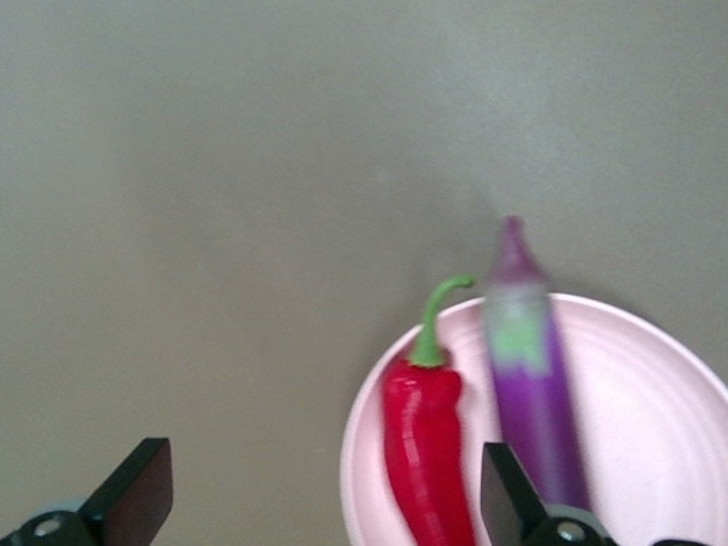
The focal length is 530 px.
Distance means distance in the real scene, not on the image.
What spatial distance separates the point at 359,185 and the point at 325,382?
12.4cm

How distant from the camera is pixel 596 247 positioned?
0.886 feet

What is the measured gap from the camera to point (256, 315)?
0.350 metres

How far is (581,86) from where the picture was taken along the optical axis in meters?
0.278

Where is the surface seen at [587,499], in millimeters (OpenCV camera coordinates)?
(94, 96, 222)

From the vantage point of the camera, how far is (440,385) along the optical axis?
0.867ft

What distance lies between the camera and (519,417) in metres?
0.224

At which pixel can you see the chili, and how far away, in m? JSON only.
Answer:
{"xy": [427, 466], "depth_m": 0.260}

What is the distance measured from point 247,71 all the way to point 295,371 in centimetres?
21.0

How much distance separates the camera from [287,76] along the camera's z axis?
35.4 centimetres

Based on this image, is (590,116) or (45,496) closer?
(590,116)

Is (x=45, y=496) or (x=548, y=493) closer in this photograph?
(x=548, y=493)

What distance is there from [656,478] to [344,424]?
0.167 meters

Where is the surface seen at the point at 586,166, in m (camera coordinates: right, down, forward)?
(0.116, -0.056, 0.275)

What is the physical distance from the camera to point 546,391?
0.221 meters

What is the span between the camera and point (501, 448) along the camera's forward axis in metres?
0.143

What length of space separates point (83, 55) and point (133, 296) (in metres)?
0.214

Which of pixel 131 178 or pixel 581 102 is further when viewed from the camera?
pixel 131 178
